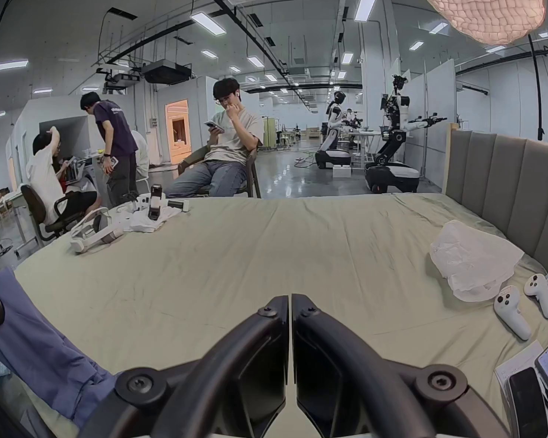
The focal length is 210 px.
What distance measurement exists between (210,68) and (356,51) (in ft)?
16.731

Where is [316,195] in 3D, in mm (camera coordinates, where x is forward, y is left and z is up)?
(2653, -541, 301)

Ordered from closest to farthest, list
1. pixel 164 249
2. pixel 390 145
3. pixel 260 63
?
pixel 164 249 < pixel 390 145 < pixel 260 63

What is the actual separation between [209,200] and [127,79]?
24.957 feet

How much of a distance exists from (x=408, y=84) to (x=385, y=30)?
9.456 feet

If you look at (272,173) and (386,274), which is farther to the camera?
(272,173)

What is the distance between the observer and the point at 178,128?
6738mm

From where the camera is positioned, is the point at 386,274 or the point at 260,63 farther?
the point at 260,63

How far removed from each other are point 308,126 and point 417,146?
4.378 metres

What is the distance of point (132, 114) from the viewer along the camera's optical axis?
5.815 m

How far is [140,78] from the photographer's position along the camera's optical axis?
17.508 ft

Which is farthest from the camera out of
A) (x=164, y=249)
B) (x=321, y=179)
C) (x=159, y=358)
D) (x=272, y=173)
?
(x=272, y=173)

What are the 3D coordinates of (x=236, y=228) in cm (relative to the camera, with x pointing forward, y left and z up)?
(75.2, 13.6, -3.3)

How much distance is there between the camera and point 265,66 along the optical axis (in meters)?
6.434

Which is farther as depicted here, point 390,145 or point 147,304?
point 390,145

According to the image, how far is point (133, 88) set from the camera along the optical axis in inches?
216.04

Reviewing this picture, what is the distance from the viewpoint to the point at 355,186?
9.112 feet

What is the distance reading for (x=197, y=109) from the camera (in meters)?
6.298

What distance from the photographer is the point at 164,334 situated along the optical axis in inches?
13.19

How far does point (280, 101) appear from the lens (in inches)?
266.04

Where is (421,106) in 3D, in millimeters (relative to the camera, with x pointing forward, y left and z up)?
(2516, -2363, 1813)

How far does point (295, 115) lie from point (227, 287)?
7.264m

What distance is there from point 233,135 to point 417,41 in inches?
290.88
